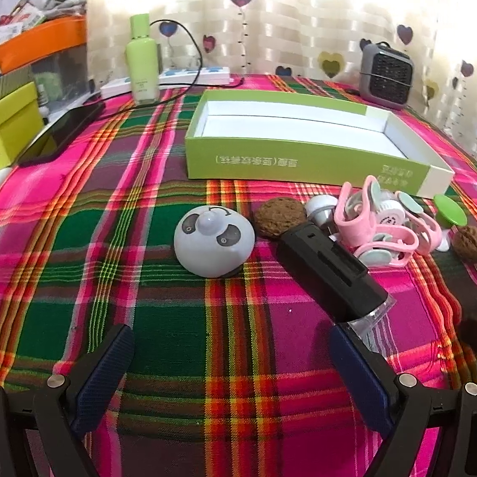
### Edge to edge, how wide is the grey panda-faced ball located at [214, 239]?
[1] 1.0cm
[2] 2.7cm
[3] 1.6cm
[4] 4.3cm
[4] 4.3cm

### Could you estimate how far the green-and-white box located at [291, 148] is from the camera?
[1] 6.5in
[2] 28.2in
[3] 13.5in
[1] 6.5in

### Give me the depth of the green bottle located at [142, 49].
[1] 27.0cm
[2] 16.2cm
[1] 27.0cm

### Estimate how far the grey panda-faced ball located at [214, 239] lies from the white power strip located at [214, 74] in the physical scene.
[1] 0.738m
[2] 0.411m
[2] 0.411m

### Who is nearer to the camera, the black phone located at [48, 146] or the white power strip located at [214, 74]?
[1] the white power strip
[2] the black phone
[2] the black phone

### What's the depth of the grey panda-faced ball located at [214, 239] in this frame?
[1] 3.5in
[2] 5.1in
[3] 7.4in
[2] 5.1in

